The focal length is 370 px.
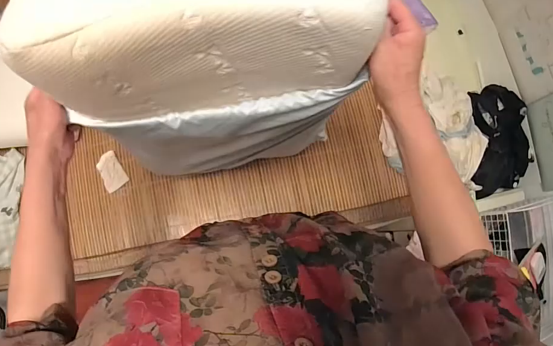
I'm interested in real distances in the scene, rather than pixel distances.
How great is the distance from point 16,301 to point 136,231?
556 millimetres

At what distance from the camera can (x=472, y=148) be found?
920 millimetres

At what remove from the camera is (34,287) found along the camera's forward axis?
32.8 cm

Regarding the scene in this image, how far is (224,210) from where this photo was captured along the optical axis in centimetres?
90.4

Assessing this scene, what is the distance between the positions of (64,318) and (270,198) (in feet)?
2.123

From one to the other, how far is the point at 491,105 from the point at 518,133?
114 mm

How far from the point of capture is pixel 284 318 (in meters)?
0.233

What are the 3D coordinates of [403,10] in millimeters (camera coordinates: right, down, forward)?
(132, -166, 339)

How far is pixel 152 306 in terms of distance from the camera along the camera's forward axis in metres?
0.243

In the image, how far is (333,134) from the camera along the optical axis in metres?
0.968

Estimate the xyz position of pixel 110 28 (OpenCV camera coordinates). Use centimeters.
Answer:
(-12.1, -11.2, 24.5)

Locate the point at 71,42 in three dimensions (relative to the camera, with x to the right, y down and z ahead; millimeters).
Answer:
(-153, -104, 240)

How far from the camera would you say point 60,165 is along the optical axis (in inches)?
15.08

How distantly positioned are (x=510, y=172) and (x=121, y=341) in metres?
1.036

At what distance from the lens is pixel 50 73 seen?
261 mm

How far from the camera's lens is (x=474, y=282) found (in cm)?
29.8
